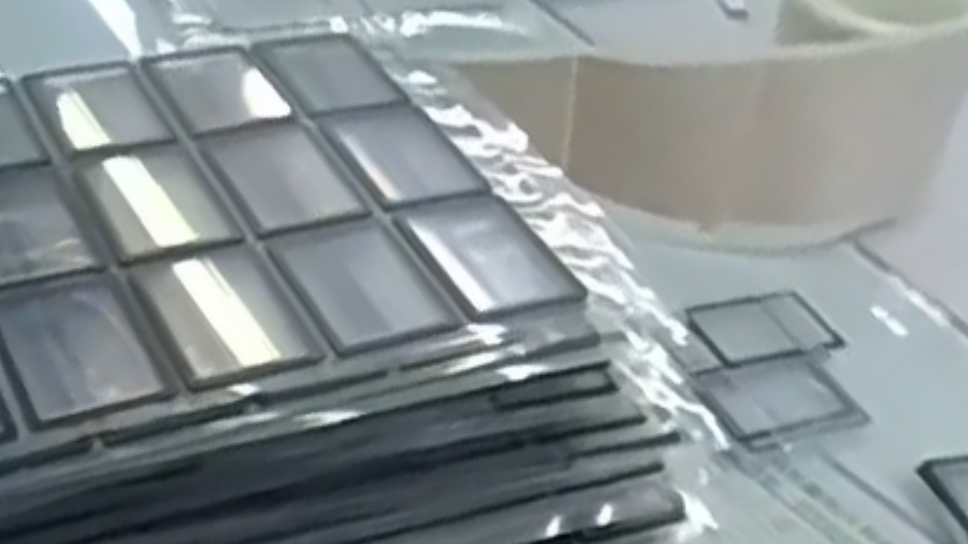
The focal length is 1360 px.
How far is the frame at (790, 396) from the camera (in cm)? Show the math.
Opposite edges: (695, 383), (865, 417)
Actual size ≈ 7.2 cm
Size in the image = √((865 - 695)² + (417 - 383)²) = 173 px
Distance from the camera = focal length · actual size / size in the image = 1360 · 7.2 / 173 = 56.6 cm
